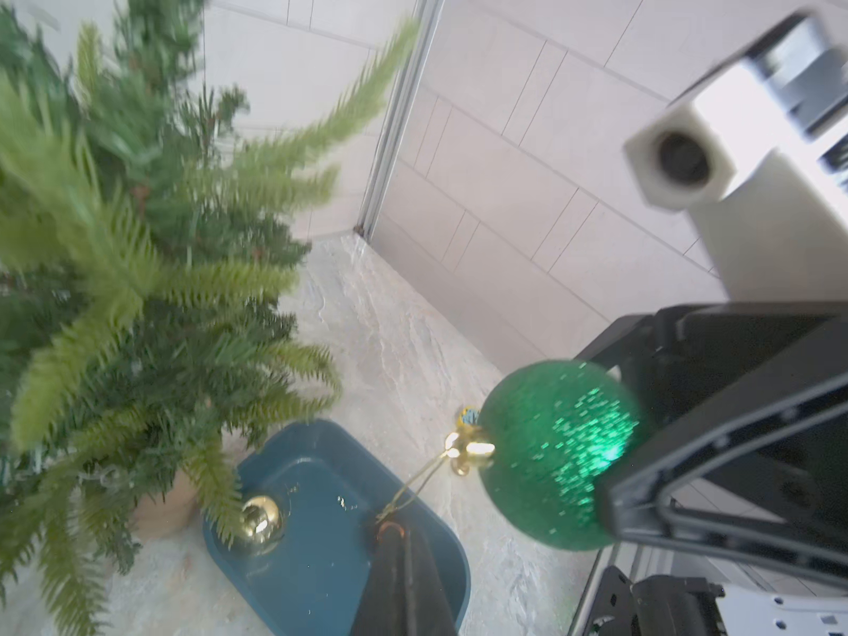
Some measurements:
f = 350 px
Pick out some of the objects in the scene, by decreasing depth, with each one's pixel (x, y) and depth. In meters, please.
blue tray: [330, 489]; 0.415 m
gold ornament ball: [262, 528]; 0.332 m

